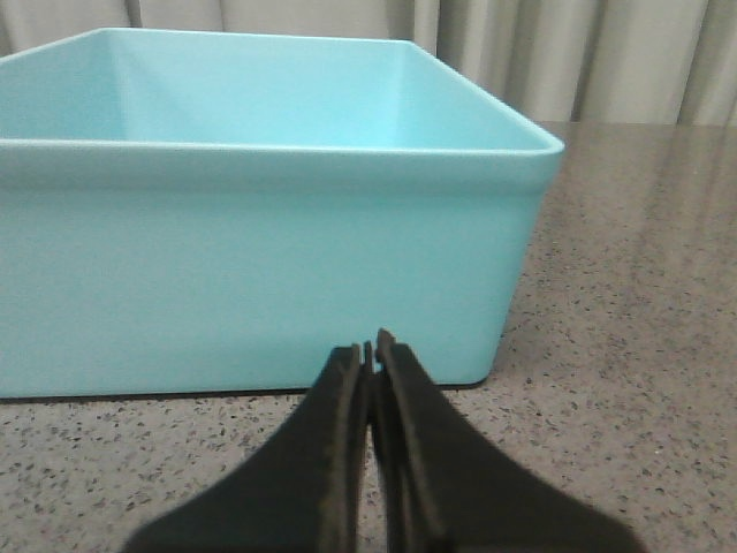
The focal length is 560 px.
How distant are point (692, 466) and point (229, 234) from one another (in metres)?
0.181

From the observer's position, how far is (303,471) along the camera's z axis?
7.1 centimetres

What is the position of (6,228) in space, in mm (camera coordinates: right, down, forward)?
(-112, -7, 176)

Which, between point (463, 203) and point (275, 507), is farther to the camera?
point (463, 203)

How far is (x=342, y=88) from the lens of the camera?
464 mm

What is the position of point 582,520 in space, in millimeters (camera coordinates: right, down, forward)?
(23, 29, 60)

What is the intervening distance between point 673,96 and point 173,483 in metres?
0.713

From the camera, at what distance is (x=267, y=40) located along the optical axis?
444 mm

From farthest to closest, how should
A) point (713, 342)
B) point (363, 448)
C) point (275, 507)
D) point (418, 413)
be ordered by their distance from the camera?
point (713, 342), point (363, 448), point (418, 413), point (275, 507)

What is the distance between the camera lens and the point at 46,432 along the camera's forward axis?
0.200 meters

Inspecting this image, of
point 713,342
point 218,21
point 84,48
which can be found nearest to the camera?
point 713,342

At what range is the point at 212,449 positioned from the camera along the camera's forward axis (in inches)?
7.73

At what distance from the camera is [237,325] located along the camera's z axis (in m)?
0.202

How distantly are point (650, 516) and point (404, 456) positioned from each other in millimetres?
143

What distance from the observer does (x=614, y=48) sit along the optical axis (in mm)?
681

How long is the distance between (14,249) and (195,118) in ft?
1.001

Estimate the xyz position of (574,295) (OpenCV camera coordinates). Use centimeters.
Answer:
(11.0, 2.4, 30.6)

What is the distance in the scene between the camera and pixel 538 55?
67.6cm

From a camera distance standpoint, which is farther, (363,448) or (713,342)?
(713,342)

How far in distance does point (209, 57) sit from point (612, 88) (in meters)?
0.496

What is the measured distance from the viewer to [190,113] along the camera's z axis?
0.461 meters

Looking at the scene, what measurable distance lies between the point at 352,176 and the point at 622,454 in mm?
139
